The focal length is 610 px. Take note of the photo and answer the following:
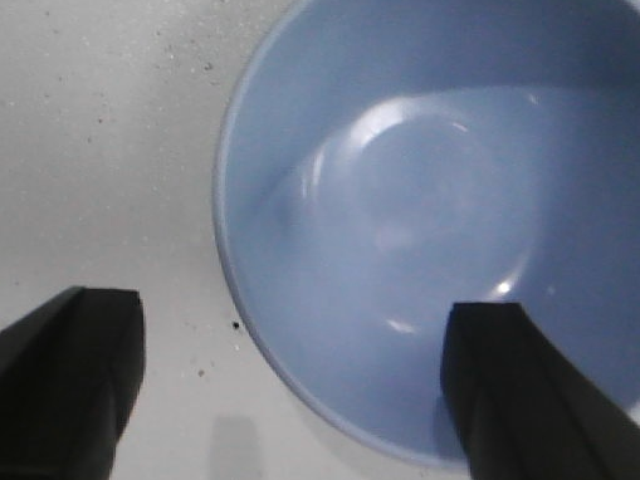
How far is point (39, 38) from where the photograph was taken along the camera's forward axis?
208 millimetres

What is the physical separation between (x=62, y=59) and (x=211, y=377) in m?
0.121

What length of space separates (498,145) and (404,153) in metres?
0.033

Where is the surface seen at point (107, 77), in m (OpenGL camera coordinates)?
(-0.074, 0.056, -0.209)

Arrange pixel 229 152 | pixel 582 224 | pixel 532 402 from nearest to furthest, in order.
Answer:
pixel 532 402 → pixel 229 152 → pixel 582 224

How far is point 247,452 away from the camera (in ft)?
0.713

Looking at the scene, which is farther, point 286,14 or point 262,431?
point 262,431

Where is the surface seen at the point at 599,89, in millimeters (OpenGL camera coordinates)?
(85, 46, -189)

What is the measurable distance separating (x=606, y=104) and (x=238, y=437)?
0.161m

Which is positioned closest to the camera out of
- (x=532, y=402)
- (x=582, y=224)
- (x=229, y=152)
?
(x=532, y=402)

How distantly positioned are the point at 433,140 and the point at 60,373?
6.17 inches

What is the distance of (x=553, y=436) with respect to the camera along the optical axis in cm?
8.1

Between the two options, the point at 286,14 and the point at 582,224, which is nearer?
the point at 286,14

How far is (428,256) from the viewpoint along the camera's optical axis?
21.6 cm

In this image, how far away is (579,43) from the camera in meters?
0.182

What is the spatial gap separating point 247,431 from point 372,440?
7.2 cm

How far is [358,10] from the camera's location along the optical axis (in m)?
0.171

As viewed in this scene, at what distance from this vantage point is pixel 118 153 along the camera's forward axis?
0.690ft

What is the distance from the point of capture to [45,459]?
74 millimetres

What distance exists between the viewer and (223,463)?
21.7cm

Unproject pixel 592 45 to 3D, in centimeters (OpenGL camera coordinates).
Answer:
(8.0, 5.7, -18.1)

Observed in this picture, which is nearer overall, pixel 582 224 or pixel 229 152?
pixel 229 152

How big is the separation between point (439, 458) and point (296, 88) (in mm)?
108
